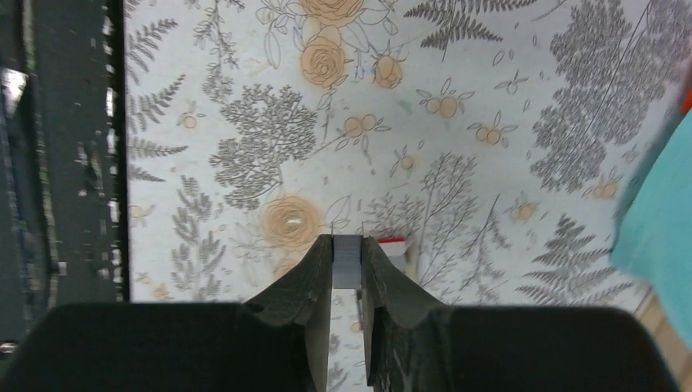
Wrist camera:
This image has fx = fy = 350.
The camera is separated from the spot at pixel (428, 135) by 23 cm.
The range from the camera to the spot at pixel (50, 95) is 21 cm.
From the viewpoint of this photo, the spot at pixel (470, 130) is 23 cm away.
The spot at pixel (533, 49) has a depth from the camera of 21 cm.
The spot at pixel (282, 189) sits 23 cm from the camera.
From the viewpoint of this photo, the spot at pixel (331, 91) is 22 cm away.
